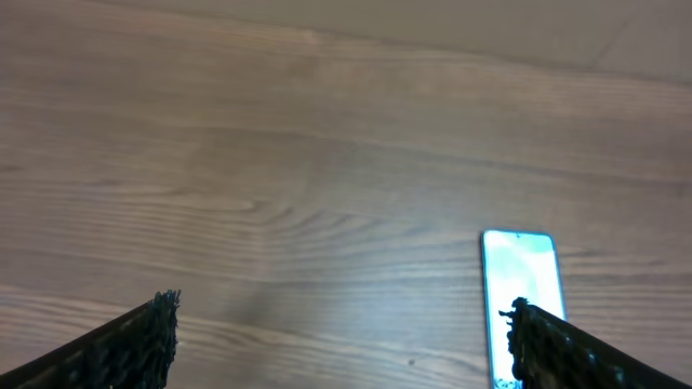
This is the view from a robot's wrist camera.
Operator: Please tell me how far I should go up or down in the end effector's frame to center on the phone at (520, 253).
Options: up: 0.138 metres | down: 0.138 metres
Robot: down: 0.138 metres
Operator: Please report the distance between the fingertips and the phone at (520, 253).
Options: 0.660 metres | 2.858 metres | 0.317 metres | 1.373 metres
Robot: 0.317 metres
